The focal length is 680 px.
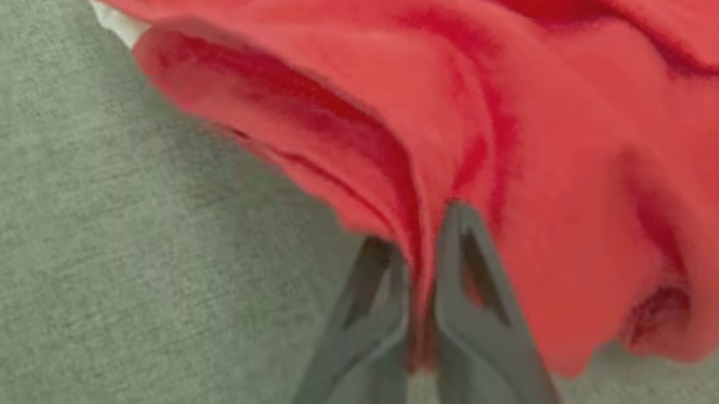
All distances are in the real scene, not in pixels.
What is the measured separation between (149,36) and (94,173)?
35mm

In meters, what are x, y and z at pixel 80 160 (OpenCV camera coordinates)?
(-0.065, -0.010, 0.163)

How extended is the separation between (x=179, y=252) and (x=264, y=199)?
0.076 feet

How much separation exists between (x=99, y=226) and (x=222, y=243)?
0.090 feet

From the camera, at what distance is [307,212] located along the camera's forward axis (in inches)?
6.48

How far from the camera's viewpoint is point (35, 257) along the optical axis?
5.95 inches

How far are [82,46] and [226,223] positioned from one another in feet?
0.21

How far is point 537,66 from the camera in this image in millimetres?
129

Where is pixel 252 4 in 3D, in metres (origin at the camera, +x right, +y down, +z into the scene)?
(-0.023, -0.043, 0.149)

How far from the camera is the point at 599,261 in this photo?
0.421 ft

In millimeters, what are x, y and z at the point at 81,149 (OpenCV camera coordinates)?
(-66, -13, 165)

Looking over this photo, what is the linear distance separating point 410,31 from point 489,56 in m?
0.02

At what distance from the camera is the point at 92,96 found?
173mm

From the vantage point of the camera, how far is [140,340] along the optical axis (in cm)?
14.6

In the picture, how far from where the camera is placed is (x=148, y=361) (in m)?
0.14

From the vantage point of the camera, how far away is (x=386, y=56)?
0.13 meters

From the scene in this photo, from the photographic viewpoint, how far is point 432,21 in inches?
5.48
